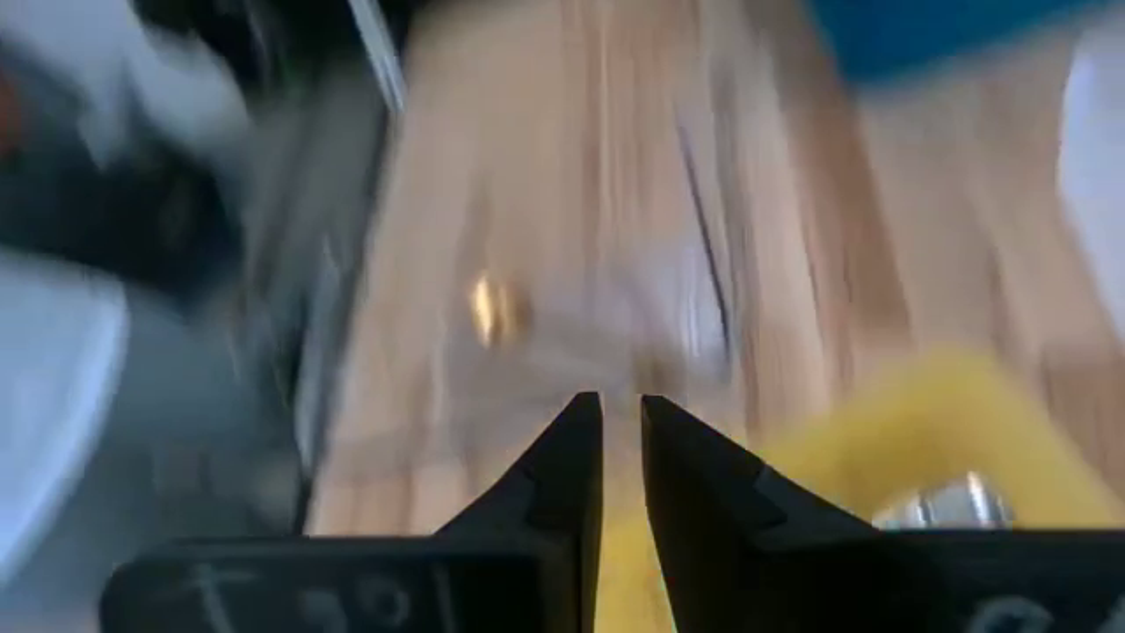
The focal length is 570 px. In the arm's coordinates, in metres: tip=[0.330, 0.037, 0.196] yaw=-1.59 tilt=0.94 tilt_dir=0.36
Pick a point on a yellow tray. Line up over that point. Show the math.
Yellow tray: pixel (914, 440)
Spot straight below the gripper: (787, 537)
Error right in the image ≈ 0.063 m
Error up in the image ≈ 0.039 m
Image right, in the arm's axes = (cos(yaw), sin(yaw)) = (cos(-1.59), sin(-1.59)) = (-0.019, -1.000)
Image up, in the arm's axes = (-sin(yaw), cos(yaw)) = (1.000, -0.019)
Move = error right × image right + error up × image up = 0.063 × (-0.019, -1.000) + 0.039 × (1.000, -0.019) = (0.038, -0.064) m
Target = tip + move = (0.330, 0.037) + (0.038, -0.064) = (0.368, -0.027) m
Distance to move = √(0.038² + (-0.064)²) = 0.074 m
Lined up already (within 0.02 m)? 0.074 ≥ 0.02, so no
